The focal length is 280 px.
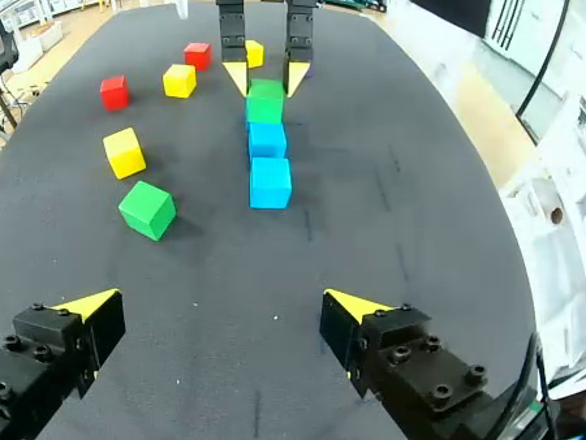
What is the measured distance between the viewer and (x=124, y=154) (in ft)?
0.648

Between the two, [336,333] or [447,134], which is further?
[447,134]

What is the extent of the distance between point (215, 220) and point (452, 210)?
25.0 cm

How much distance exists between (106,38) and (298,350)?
60.8 cm

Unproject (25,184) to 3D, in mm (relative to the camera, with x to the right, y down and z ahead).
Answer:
(-279, -33, 187)

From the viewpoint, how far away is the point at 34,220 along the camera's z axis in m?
0.173

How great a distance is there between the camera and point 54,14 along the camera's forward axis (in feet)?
6.819

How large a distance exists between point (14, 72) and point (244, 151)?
3.202 meters

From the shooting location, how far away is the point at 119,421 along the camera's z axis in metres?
0.122

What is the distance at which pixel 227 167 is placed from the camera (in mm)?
244

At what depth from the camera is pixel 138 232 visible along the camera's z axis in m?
0.195

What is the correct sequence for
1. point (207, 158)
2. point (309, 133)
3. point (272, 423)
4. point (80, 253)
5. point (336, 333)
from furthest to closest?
point (309, 133), point (207, 158), point (80, 253), point (272, 423), point (336, 333)

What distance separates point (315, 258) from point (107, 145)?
0.204 meters

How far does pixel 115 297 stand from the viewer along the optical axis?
8.5cm

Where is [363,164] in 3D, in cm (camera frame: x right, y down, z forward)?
(7.6, -5.6, 27.8)

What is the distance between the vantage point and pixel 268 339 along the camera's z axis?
7.01 inches

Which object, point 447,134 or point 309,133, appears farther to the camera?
point 447,134

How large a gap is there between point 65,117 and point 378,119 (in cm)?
40.4

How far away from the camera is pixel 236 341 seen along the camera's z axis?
17.3 cm

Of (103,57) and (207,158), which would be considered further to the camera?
(103,57)

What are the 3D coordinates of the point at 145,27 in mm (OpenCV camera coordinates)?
(-275, -386, 391)

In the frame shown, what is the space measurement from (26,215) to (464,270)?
436mm

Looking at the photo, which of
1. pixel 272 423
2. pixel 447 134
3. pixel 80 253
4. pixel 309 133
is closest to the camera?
pixel 272 423
